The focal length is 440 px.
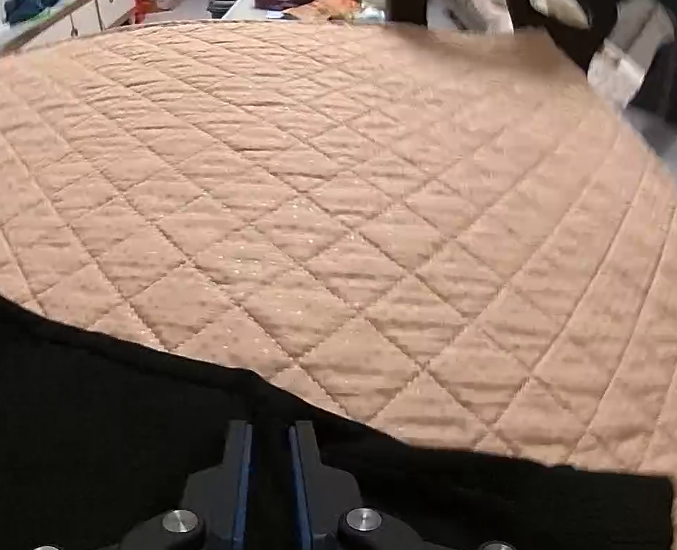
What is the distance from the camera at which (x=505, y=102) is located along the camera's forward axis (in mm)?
286

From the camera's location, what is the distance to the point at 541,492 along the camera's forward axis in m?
0.119

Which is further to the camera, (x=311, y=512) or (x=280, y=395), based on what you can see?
(x=280, y=395)

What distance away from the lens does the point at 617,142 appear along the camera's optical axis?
0.268 meters

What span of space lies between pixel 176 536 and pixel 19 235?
17.5 cm

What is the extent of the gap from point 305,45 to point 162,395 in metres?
0.296

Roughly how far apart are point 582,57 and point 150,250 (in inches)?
18.84

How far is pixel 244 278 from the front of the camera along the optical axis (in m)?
0.163

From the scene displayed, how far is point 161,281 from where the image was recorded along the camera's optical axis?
159 mm

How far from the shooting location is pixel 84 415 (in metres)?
0.116

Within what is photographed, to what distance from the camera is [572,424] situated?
0.138 m

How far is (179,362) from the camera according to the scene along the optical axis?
5.23 inches

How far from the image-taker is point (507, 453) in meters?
0.130

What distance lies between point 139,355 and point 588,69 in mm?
510

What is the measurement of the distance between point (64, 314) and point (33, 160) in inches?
5.05

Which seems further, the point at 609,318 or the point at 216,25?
the point at 216,25

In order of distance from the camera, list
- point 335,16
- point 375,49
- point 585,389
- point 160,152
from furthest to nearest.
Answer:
1. point 335,16
2. point 375,49
3. point 160,152
4. point 585,389

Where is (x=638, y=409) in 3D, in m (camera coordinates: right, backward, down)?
(0.127, -0.144, 0.049)

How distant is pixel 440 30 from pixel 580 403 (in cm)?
36.7

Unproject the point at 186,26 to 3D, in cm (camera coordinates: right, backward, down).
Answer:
(-12.9, -34.6, -23.7)

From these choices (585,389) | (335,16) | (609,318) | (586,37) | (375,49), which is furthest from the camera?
(335,16)

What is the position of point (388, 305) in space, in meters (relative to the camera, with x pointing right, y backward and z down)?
(0.019, -0.162, 0.011)

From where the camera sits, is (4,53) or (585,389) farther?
(4,53)
